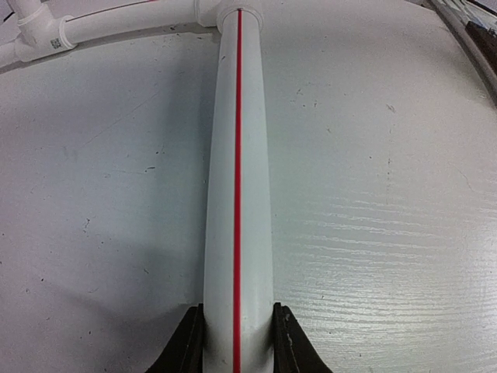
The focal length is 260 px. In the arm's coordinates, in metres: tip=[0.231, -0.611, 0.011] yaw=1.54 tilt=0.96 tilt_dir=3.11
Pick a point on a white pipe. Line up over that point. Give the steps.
White pipe: pixel (220, 283)
Spot straight below the gripper: (242, 315)
Error right in the picture ~ -0.007 m
Error up in the picture ~ 0.011 m
Picture right, in the arm's axes = (cos(yaw), sin(yaw)) = (cos(1.54), sin(1.54)) = (0.031, 1.000)
Picture up, in the arm's axes = (-sin(yaw), cos(yaw)) = (-1.000, 0.031)
Move = error right * picture right + error up * picture up = -0.007 * (0.031, 1.000) + 0.011 * (-1.000, 0.031) = (-0.011, -0.007) m
New position = tip + move = (0.231, -0.611) + (-0.011, -0.007) = (0.220, -0.618) m
Length of the move = sqrt((-0.011)**2 + (-0.007)**2) = 0.013 m
Lined up before moving (within 0.02 m)? 0.013 < 0.02, so yes
